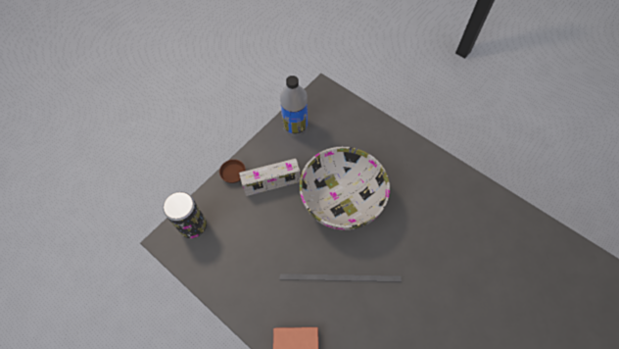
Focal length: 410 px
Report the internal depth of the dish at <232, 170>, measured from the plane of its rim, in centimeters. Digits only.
1.4
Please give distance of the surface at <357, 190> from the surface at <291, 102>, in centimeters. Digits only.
26.7
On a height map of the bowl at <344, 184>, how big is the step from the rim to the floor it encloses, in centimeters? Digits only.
7.8
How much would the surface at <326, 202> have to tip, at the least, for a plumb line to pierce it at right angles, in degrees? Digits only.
0
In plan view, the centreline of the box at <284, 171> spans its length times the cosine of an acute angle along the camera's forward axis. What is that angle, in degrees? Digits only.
75
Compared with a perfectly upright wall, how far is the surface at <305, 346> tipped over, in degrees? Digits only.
90
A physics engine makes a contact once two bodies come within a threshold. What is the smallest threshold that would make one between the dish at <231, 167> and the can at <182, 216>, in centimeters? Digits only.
9.7
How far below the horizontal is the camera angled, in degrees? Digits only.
62
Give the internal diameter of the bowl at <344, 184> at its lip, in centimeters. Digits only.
19.7
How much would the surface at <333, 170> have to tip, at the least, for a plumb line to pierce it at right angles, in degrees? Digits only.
49
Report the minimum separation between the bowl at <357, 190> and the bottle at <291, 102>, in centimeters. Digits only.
11.6
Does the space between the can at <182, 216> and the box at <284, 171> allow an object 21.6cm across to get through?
no
